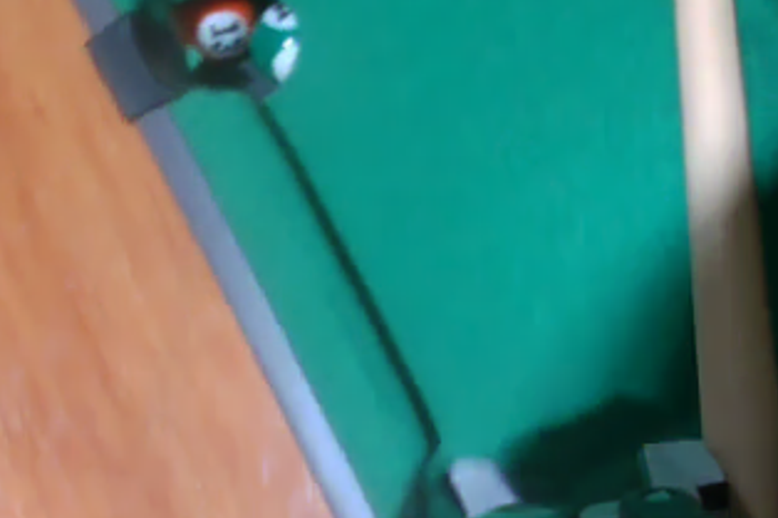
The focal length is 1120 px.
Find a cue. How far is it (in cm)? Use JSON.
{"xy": [742, 400], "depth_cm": 17.0}
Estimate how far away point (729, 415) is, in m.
0.17
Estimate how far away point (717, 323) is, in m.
0.18
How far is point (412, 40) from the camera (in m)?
0.29
